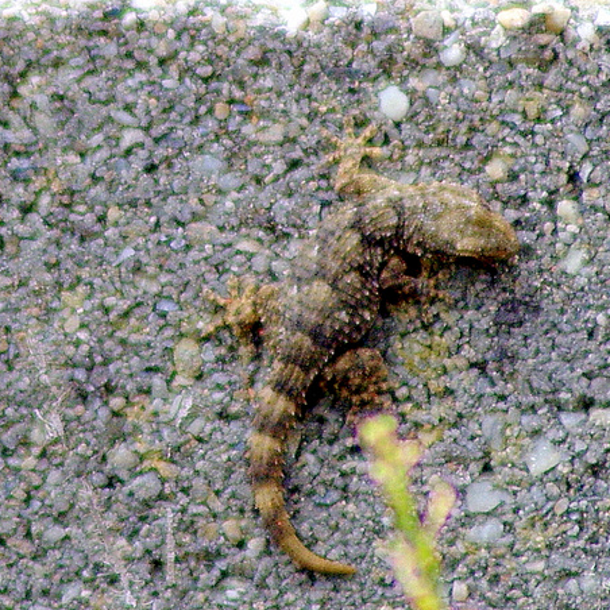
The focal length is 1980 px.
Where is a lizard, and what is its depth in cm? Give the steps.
Position in the image: (346, 312)
Edges: (254, 500), (412, 185)
Span in pixels = √((412 - 254)² + (500 - 185)²) = 352 px
True span ≈ 7.9 cm
Distance = focal length × true span / span in pixels = 1980 × 7.9 / 352 = 44.4 cm
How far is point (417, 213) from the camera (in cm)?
43.8
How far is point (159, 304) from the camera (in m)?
0.454
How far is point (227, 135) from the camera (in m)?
0.449
